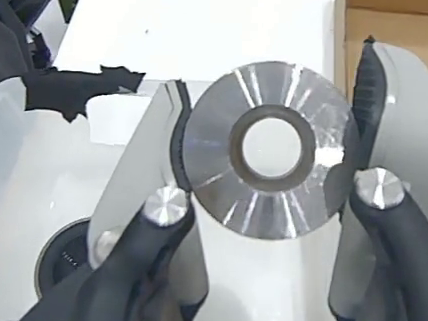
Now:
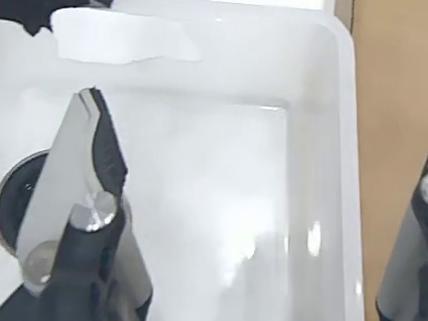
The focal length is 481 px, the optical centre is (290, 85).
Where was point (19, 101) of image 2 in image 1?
[53, 187]
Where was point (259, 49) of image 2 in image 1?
hidden
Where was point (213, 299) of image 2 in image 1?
out of view
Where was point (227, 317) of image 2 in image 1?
out of view
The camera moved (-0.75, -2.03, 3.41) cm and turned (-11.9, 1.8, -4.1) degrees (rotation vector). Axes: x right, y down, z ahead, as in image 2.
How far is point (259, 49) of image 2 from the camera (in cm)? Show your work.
Match in image 1: hidden, so can't triangulate
Estimated depth ≈ 26.4 cm
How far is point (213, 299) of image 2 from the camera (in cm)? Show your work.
Match in image 1: out of view, so can't triangulate
Estimated depth ≈ 27.2 cm
